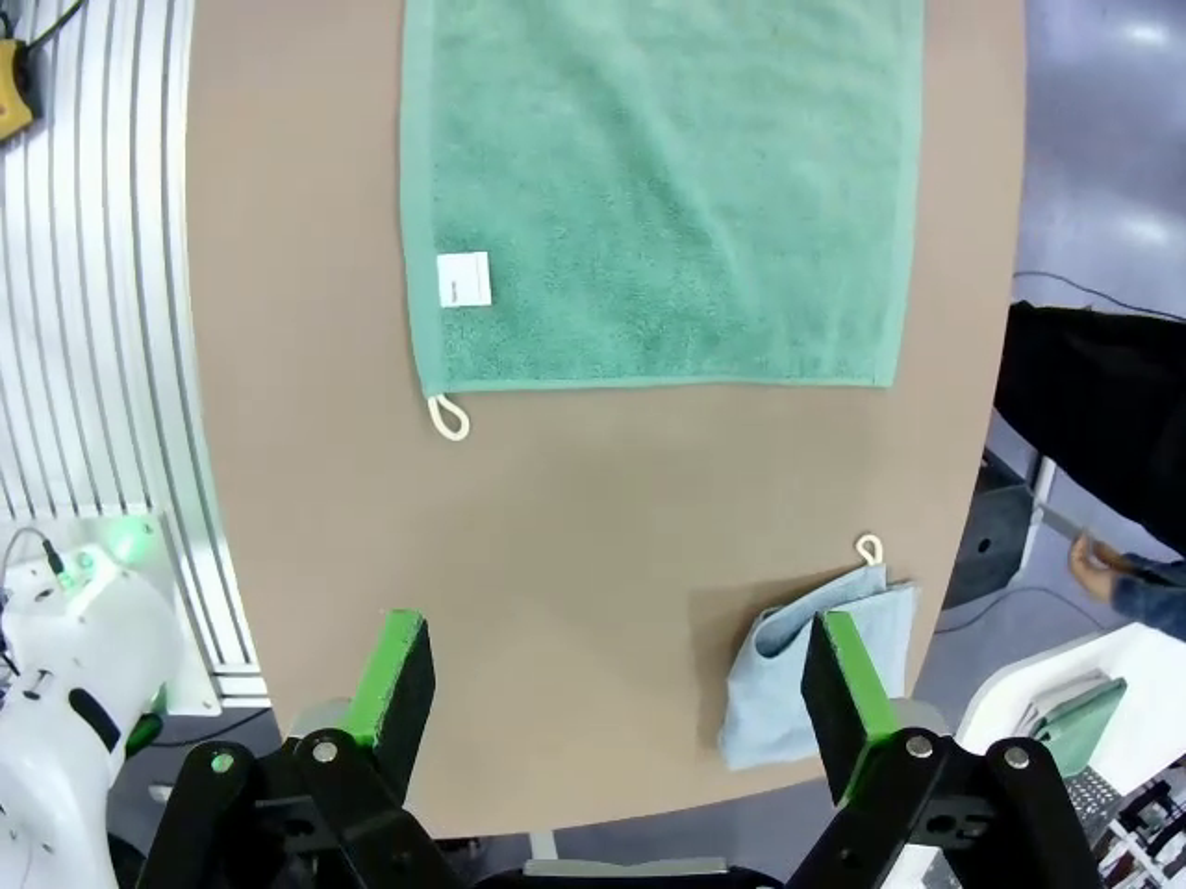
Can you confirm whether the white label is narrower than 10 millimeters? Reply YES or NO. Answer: NO.
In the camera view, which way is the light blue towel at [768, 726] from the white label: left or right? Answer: Right.
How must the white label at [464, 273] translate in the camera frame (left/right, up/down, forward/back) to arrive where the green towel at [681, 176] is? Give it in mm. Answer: Right 129 millimeters, then up 62 millimeters, then forward 2 millimeters.
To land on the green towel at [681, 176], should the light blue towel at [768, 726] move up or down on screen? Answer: Up.
